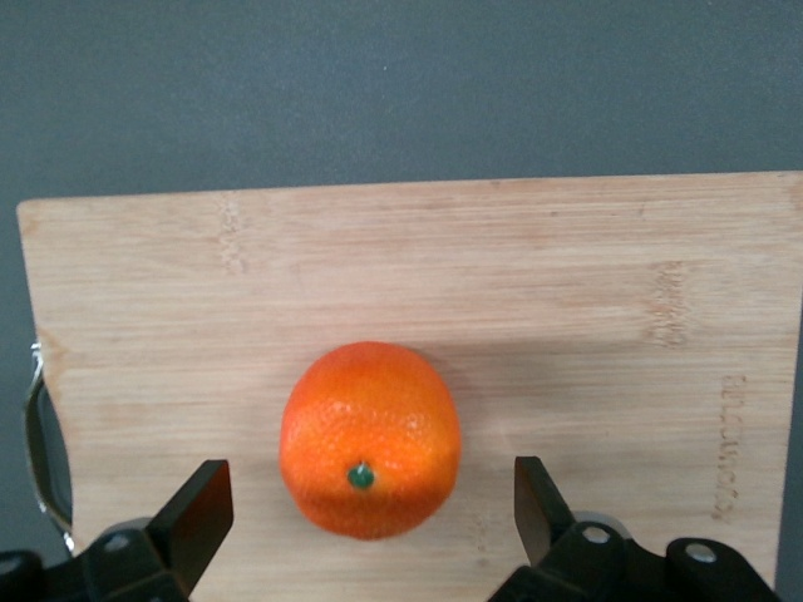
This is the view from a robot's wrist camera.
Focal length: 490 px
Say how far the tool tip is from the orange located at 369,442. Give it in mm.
approximately 18 millimeters
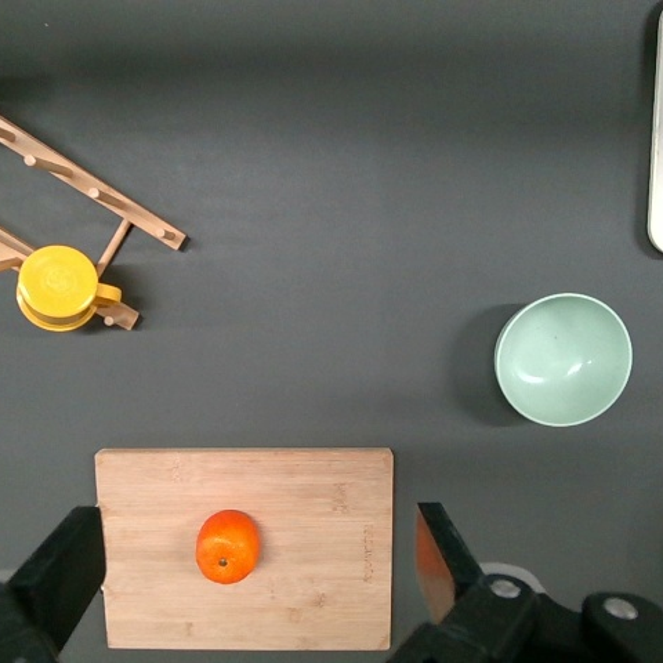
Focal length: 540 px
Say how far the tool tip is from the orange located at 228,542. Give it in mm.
approximately 419 millimeters
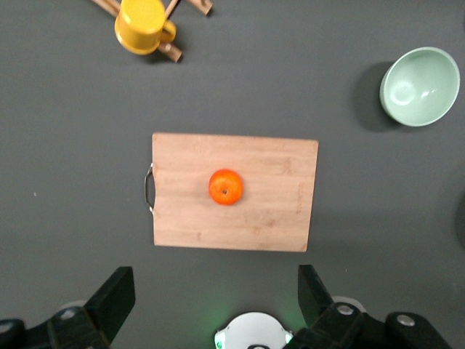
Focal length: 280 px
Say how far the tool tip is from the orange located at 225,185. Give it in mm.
approximately 363 millimeters
